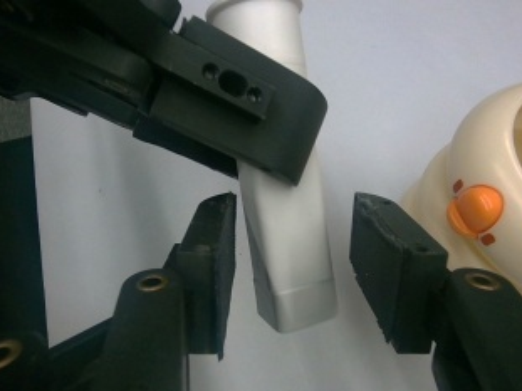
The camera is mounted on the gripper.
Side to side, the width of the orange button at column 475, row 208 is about 0.02 meters.
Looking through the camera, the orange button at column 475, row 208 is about 0.13 meters away.
